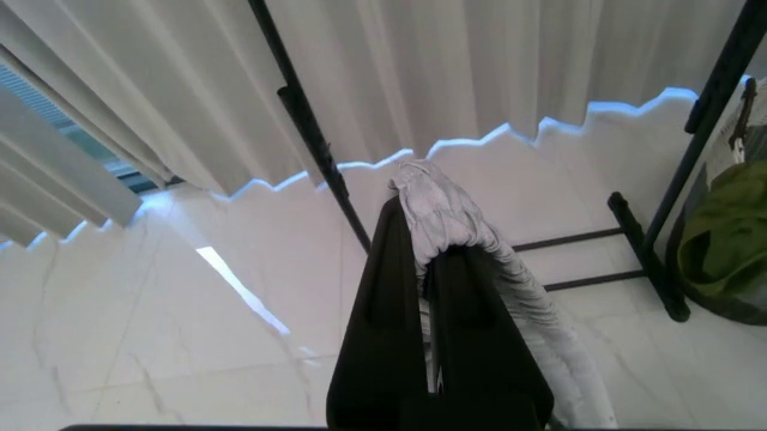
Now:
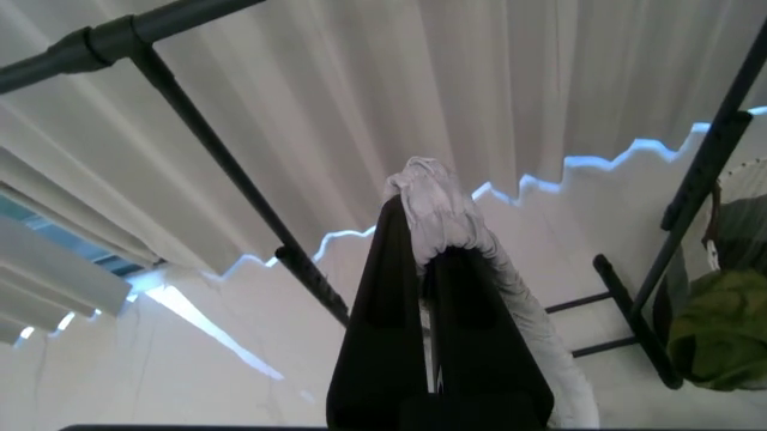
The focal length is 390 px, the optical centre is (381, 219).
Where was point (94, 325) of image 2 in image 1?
[103, 235]
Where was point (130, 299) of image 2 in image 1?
[139, 214]
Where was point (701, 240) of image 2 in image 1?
[728, 140]
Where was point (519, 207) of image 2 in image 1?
[537, 148]
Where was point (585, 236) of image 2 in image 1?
[602, 176]
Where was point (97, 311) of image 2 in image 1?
[108, 222]
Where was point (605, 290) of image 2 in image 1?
[617, 226]
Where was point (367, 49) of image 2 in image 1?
out of view
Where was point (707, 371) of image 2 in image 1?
[719, 266]
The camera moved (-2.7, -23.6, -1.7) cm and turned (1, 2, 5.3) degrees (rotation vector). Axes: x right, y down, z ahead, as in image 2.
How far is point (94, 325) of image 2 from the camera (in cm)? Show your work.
Match in image 1: (103, 235)
Lens distortion: small
Without the rotation = (103, 235) rotated by (-1, -2, -5.3) degrees = (85, 269)
Parallax in y = 269 − 325 = -56 px
Pixels from centre = 269 − 219 = 50 px
Depth = (focal length × move down − pixels from centre × move ahead) ÷ parallax = (390 × (-23.6) − 50 × (-1.7)) ÷ (-56) = (-9204 − (-85)) ÷ (-56) = -9119 ÷ (-56) = 162.8 cm
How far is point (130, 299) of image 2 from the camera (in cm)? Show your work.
Match in image 1: (139, 214)
Lens distortion: small
Without the rotation = (139, 214) rotated by (-1, -2, -5.3) degrees = (121, 244)
Parallax in y = 244 − 299 = -55 px
Pixels from centre = 244 − 219 = 25 px
Depth = (focal length × move down − pixels from centre × move ahead) ÷ parallax = (390 × (-23.6) − 25 × (-1.7)) ÷ (-55) = (-9204 − (-42.5)) ÷ (-55) = -9161.5 ÷ (-55) = 166.6 cm
